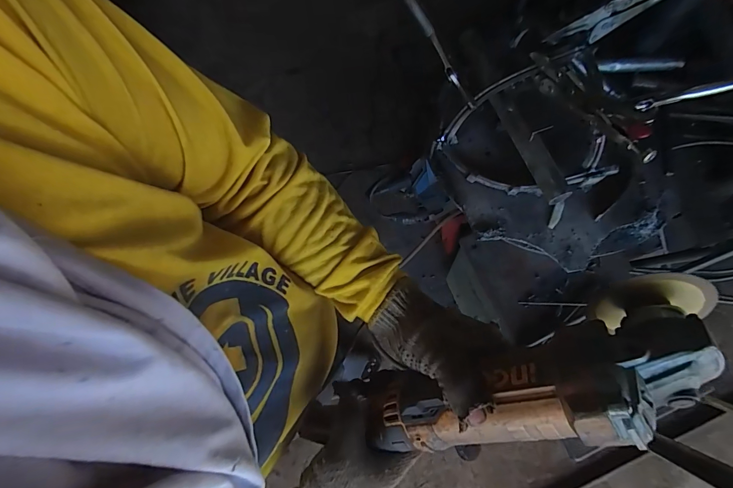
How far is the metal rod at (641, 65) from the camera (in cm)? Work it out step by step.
Edges: (597, 66), (684, 64)
True size: about 14.1 cm
Size in the image = sqrt((684 - 597)^2 + (66 - 64)^2) = 87 px
Focal length: about 370 px
Depth = focal length * true size / size in the image = 370 * 14.1 / 87 = 60.0 cm
